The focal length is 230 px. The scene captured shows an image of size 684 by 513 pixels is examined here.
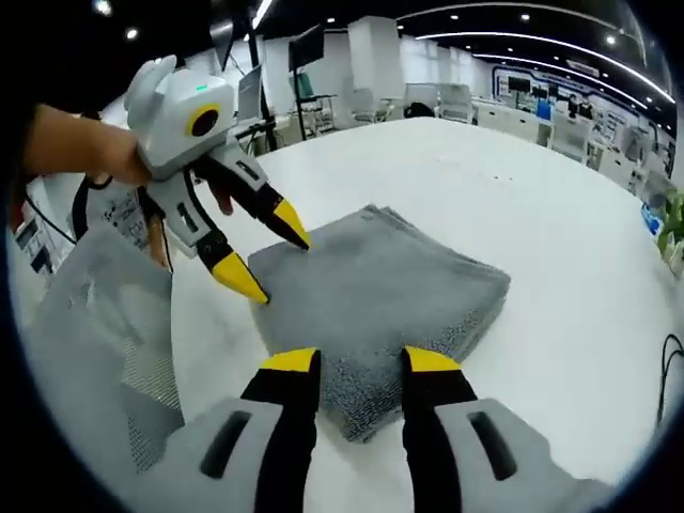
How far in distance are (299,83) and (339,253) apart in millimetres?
2015

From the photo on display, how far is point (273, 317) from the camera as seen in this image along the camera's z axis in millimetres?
159

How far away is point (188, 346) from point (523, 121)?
9.346 feet

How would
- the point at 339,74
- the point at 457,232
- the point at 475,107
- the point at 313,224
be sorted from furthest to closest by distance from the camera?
the point at 339,74
the point at 475,107
the point at 313,224
the point at 457,232

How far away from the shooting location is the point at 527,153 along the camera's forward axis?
527 mm

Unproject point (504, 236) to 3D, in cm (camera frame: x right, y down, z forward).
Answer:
(19.9, -1.8, 24.9)

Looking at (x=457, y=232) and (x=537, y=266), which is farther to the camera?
(x=457, y=232)

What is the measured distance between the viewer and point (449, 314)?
0.13 metres

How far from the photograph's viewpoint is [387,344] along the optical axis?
0.13m

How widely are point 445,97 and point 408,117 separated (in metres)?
0.61

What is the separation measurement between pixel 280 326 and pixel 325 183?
13.39 inches

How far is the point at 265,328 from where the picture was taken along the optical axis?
0.517 feet

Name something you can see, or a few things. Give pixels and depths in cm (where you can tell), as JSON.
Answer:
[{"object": "grey mesh chair", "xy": [96, 342]}, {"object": "white table", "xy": [566, 203]}, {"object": "grey towel", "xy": [390, 283], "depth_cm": 16.7}]

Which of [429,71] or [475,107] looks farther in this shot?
[429,71]

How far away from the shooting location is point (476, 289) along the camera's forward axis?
0.15 metres

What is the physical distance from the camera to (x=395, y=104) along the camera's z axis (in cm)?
283.2

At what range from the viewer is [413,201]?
0.34 meters

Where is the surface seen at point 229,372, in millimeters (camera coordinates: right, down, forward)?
(-112, 111, 162)
